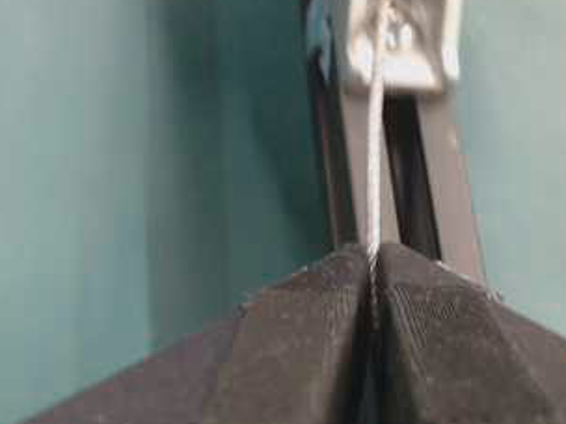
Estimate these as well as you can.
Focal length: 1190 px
How far would I have to move to get from the surface at (270, 26) to the surface at (270, 374) in a straight line?
A) 312 mm
B) 172 mm
-> B) 172 mm
What's the z-distance of the surface at (73, 71) from the camera?
A) 232 mm
B) 425 mm
-> A) 232 mm
Checking: how far is the surface at (270, 374) from my camera right now?
A) 39 mm
B) 84 mm
-> B) 84 mm
